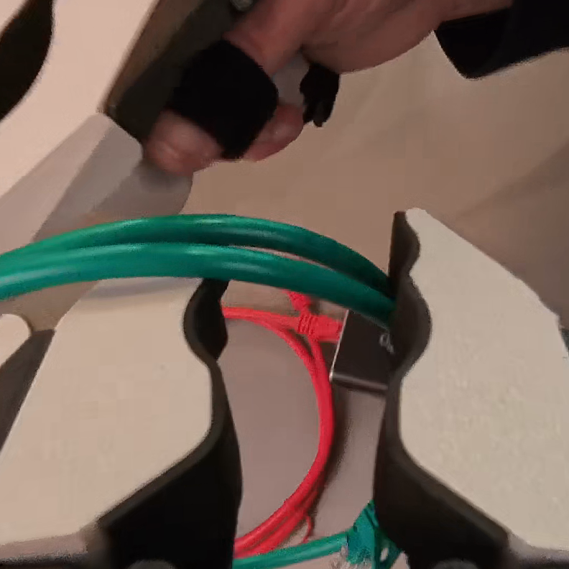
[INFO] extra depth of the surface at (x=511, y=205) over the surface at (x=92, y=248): 8.0 inches
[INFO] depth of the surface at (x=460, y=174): 12.6 inches
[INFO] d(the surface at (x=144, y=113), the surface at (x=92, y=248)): 1.4 inches
